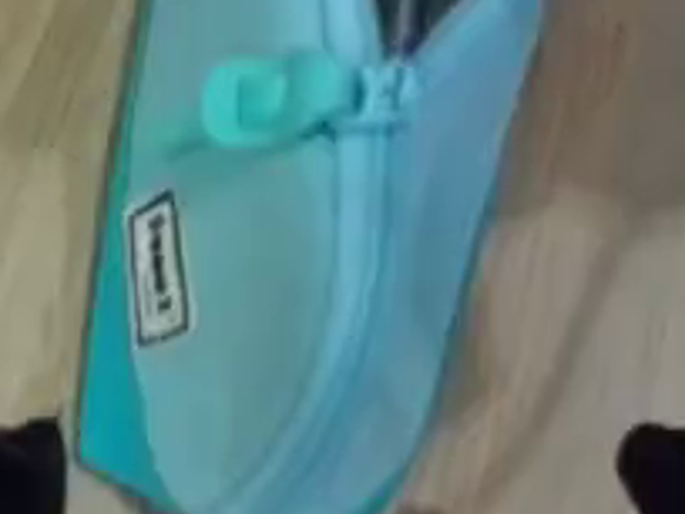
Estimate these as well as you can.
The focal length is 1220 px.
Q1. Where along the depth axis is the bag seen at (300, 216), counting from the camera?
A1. 231 mm

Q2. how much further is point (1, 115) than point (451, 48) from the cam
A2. 73 mm

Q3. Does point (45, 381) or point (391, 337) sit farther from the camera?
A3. point (45, 381)

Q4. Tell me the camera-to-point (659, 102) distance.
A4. 377 mm

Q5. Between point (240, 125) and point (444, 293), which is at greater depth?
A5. point (444, 293)

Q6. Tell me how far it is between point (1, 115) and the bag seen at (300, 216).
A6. 122 mm

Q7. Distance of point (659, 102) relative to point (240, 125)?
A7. 179 mm

